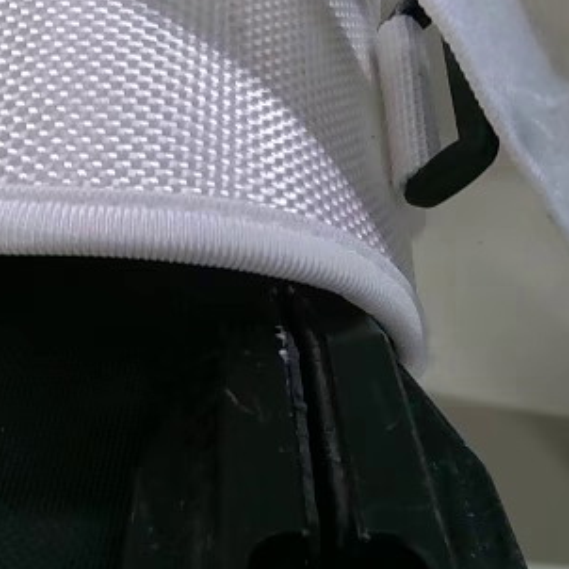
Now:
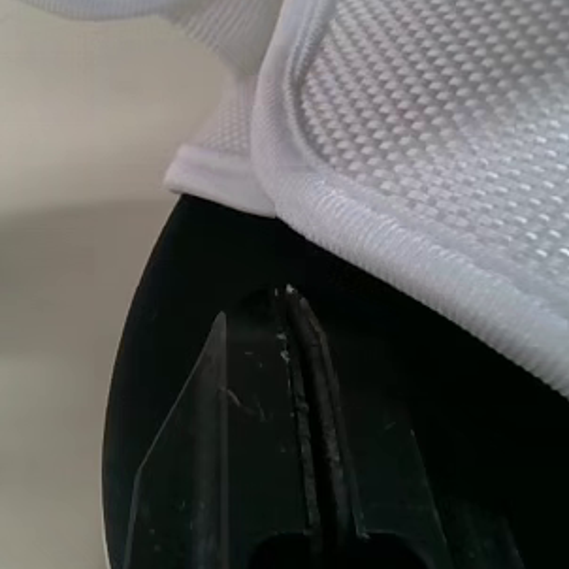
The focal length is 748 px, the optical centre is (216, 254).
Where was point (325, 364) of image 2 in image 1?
on the gripper
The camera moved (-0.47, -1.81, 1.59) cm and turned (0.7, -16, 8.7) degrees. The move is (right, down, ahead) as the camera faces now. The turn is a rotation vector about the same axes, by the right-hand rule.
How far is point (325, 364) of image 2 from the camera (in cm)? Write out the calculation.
Same point in image 1: it moves with the camera, so can't triangulate
Estimated depth ≈ 7.2 cm
